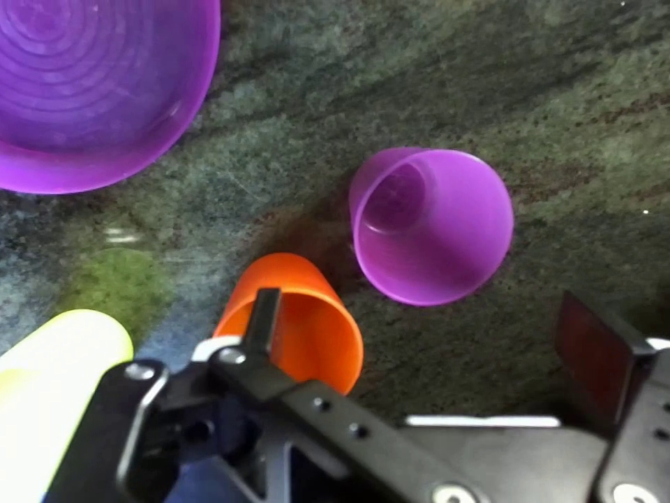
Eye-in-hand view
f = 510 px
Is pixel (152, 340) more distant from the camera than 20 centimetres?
Yes.

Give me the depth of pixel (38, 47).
I'd say 26.4 centimetres.

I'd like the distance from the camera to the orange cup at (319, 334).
29.5 centimetres, roughly.

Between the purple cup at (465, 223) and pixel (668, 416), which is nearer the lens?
It looks like pixel (668, 416) is nearer.

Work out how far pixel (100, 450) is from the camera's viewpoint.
It's roughly 8.4 centimetres from the lens.

